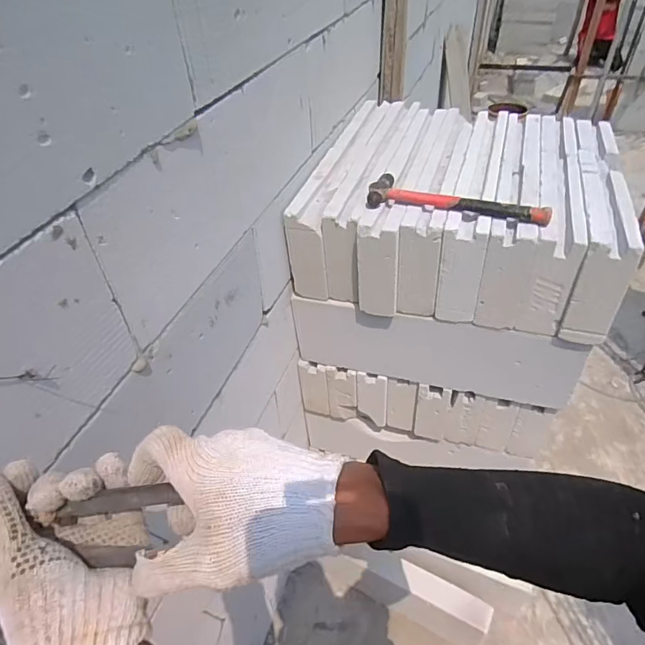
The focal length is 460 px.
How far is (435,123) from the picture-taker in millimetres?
1097

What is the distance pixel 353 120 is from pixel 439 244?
0.485 meters

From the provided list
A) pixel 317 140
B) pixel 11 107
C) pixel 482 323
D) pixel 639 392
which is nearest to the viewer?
pixel 11 107

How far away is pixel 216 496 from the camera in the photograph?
28.1cm

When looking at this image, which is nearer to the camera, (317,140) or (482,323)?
(482,323)

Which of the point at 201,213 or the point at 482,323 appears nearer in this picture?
the point at 201,213

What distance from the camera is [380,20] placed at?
45.72 inches

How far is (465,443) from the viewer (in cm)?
112.7

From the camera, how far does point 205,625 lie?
37.42 inches

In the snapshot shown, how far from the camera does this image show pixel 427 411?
109.4cm

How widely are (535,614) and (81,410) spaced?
143.1 cm

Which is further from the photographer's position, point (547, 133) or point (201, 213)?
point (547, 133)

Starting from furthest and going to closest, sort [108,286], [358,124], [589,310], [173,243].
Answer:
[358,124] > [589,310] > [173,243] > [108,286]

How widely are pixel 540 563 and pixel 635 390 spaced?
197.9cm

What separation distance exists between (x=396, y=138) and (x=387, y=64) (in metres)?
0.349

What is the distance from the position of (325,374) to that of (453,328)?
0.341 m

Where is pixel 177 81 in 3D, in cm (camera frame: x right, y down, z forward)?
(-16.1, -26.9, 52.9)

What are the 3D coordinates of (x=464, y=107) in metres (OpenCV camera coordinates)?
(0.773, -1.166, 2.533)

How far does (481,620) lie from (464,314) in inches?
34.04

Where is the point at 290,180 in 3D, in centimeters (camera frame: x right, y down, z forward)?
(-5.9, -26.5, 87.8)

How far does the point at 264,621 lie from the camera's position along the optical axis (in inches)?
49.20

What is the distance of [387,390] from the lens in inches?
43.04

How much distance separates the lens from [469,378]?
98.8 cm
